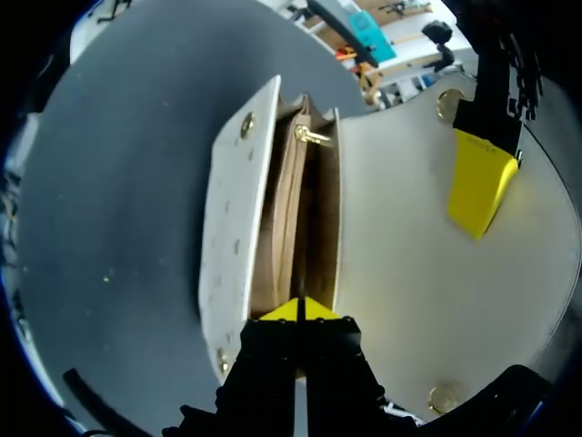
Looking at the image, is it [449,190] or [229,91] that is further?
[229,91]

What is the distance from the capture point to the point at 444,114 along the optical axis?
0.063 m

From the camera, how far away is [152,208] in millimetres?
145

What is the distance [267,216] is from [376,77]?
3.435 metres

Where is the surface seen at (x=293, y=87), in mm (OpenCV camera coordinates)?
(-14, -257, 292)

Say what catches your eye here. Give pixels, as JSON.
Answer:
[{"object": "bag", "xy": [232, 228]}]

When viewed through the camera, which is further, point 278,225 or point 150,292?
point 150,292

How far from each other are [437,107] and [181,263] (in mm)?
235

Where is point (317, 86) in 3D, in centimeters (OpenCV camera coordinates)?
(3.8, -31.4, 34.9)

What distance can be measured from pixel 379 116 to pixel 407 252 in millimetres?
82

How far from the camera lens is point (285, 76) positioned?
28.1 centimetres

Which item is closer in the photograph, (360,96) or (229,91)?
(229,91)

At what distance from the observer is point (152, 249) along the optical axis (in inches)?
5.66

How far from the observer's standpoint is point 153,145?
0.465ft

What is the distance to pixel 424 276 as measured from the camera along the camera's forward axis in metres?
0.081

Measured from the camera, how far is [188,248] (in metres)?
0.172

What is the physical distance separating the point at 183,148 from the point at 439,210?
0.741 ft

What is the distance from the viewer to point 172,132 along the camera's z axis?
15.6 centimetres
